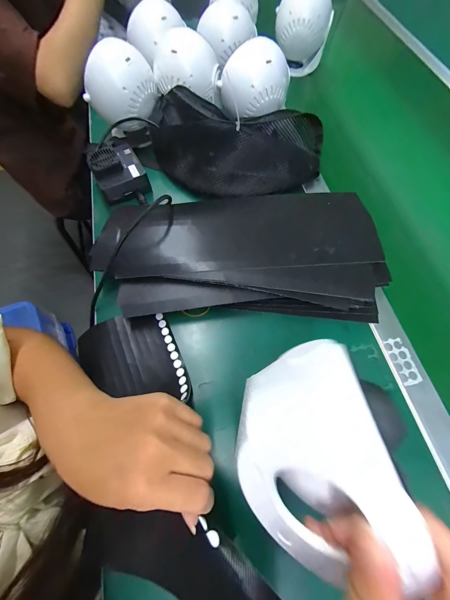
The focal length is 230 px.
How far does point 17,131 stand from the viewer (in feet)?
1.876

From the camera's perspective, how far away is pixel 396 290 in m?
0.399

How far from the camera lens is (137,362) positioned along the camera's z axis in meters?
0.285

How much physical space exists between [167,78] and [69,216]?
538 millimetres

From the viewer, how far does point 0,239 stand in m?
1.130

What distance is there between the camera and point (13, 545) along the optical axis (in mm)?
163

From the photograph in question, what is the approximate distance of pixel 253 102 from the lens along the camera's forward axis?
1.194 feet

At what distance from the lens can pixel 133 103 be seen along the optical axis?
1.177 feet

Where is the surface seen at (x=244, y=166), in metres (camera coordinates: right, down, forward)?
(0.029, -0.200, 0.351)

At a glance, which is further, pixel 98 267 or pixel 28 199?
pixel 28 199

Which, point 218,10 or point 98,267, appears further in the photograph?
point 218,10

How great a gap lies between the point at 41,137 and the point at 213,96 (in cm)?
49.1

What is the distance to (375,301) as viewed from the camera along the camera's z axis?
318mm

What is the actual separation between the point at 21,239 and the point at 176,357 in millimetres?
1314

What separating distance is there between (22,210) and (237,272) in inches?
51.87

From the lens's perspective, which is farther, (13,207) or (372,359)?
(13,207)

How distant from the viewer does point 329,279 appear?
289 millimetres

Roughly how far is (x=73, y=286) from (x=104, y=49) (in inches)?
45.06

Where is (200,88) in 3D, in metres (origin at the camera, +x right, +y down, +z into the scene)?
(-0.039, -0.337, 0.372)

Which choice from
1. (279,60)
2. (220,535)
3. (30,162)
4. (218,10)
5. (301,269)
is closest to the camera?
(220,535)

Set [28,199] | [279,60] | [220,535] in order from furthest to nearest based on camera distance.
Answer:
1. [28,199]
2. [279,60]
3. [220,535]

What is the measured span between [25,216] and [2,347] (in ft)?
4.070

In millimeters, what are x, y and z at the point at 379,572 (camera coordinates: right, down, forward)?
(62, 109, 94)
